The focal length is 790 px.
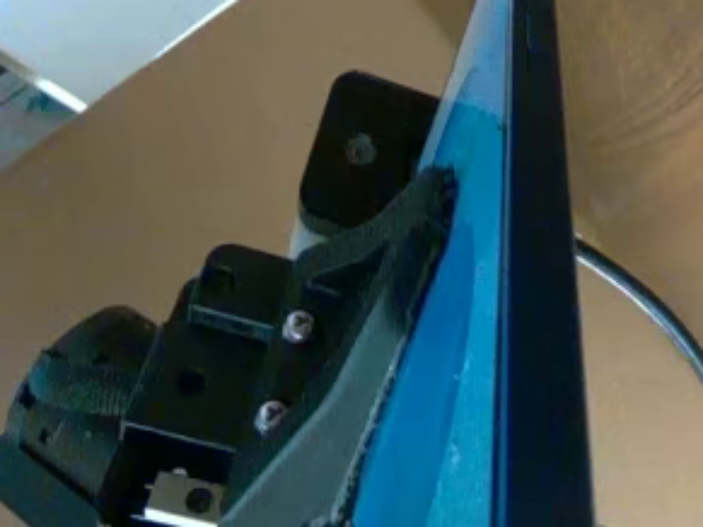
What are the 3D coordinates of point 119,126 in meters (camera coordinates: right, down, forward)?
(-0.252, -0.151, 0.917)

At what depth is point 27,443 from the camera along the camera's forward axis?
25.9 cm

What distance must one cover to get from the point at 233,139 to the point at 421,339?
0.81 metres

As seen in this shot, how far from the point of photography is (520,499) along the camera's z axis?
67 mm

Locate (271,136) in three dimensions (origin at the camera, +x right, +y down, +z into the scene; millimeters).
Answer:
(-85, -141, 894)

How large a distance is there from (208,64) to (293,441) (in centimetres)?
82.4

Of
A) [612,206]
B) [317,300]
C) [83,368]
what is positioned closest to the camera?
[317,300]

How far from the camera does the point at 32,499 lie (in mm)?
260

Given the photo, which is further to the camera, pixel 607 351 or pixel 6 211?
pixel 6 211

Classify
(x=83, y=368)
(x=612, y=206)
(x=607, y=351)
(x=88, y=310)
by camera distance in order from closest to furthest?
1. (x=83, y=368)
2. (x=612, y=206)
3. (x=607, y=351)
4. (x=88, y=310)

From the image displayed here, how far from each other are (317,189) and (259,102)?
2.329ft

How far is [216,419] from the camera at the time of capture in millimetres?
187

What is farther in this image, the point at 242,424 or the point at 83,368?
the point at 83,368

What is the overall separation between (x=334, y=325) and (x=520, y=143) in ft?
0.25

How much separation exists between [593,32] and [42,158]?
0.66 m

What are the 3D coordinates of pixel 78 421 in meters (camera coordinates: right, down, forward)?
(-0.082, 0.049, 0.253)

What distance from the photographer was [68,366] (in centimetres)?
25.6

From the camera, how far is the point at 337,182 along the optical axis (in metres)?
0.21

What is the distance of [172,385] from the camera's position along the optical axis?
0.621ft

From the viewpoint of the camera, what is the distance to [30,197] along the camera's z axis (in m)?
0.92

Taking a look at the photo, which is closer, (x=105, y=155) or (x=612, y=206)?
(x=612, y=206)

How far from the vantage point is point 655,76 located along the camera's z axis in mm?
430

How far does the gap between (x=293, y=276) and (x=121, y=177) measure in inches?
30.40
